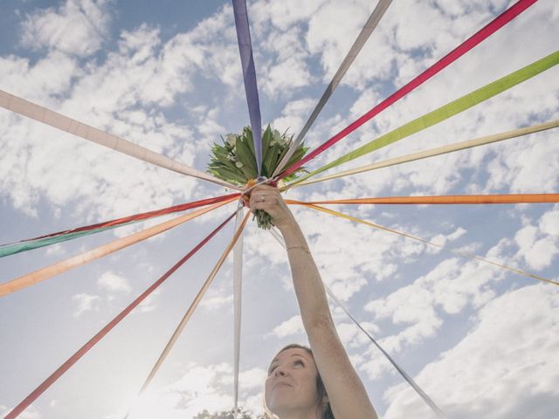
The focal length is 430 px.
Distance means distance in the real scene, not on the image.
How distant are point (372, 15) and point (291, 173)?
1.97 m

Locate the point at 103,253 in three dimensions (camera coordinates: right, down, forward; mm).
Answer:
(-1238, 310, 3021)

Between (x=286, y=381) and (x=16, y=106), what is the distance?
209 centimetres

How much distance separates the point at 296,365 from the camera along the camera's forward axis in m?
2.75

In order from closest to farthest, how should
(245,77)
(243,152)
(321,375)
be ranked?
(321,375) → (245,77) → (243,152)

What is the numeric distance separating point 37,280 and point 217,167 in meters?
1.80

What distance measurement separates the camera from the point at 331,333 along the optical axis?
6.49 ft

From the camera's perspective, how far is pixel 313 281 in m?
2.14

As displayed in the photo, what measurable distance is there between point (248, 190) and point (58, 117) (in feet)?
4.64

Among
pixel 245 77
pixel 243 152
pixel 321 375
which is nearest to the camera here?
pixel 321 375

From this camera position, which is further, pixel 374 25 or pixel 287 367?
pixel 287 367

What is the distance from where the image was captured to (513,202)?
3027 mm

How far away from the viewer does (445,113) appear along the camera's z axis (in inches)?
110

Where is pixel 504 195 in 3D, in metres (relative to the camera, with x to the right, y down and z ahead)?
(1.60, -0.10, 3.06)

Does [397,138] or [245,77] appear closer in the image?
[245,77]

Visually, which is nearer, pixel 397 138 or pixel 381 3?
pixel 381 3

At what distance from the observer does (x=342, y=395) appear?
182 cm

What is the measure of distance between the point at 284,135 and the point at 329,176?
0.54 m

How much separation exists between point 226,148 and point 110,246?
134 centimetres

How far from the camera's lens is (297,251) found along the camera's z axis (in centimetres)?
226

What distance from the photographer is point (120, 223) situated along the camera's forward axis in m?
3.42

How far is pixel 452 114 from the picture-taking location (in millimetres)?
2768

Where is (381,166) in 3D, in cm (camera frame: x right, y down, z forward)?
(82, -35, 346)
